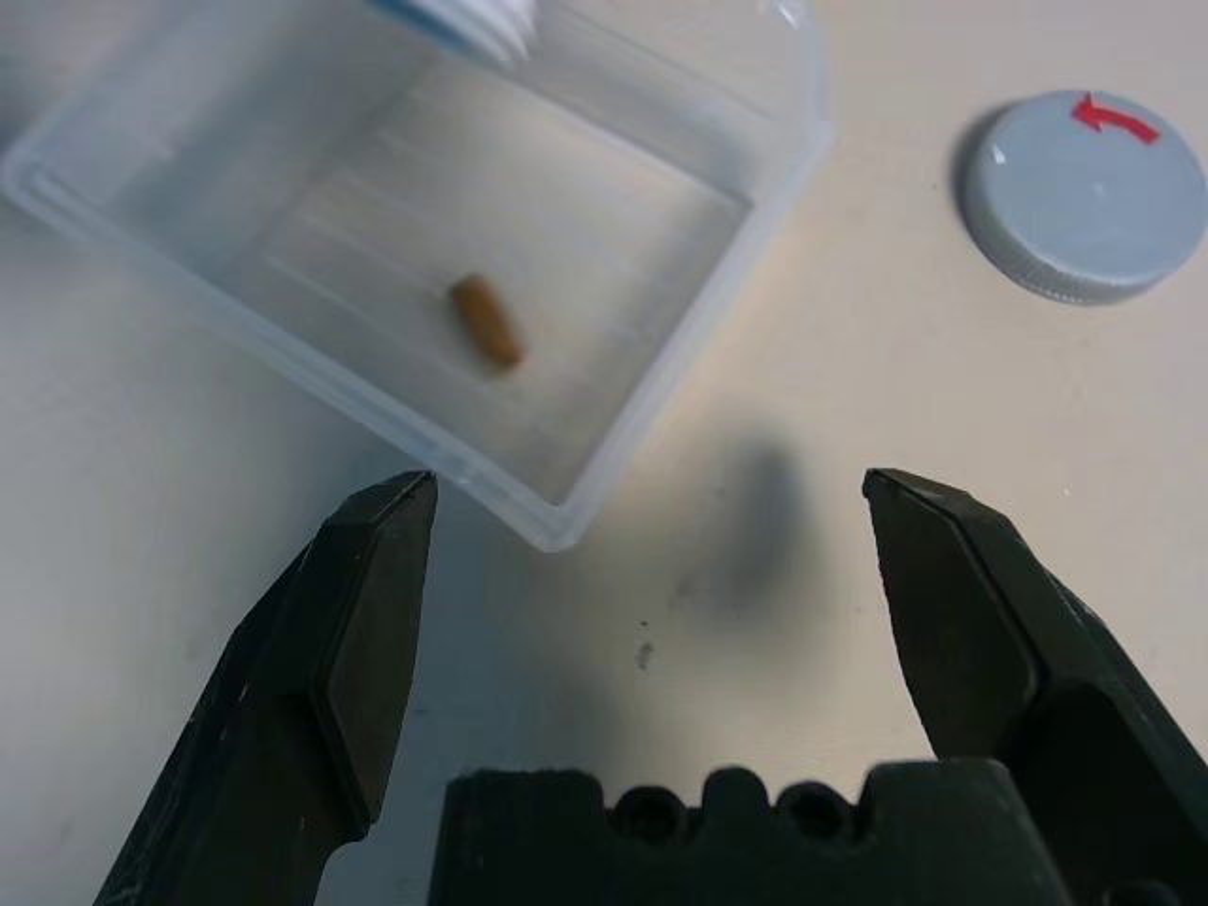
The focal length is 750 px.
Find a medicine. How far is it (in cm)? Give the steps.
Location: (487, 323)
Edge pixels: (464, 279), (509, 369)
Span in pixels = sqrt((509 - 464)^2 + (369 - 279)^2) = 101 px
Real span ≈ 2.3 cm
Distance = focal length * real span / span in pixels = 750 * 2.3 / 101 = 17.1 cm
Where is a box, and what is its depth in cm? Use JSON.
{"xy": [625, 284], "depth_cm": 17.0}
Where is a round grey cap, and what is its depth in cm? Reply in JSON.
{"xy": [1080, 197], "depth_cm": 17.1}
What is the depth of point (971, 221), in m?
0.174
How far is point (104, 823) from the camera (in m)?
0.142
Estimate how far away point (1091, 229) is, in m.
0.167
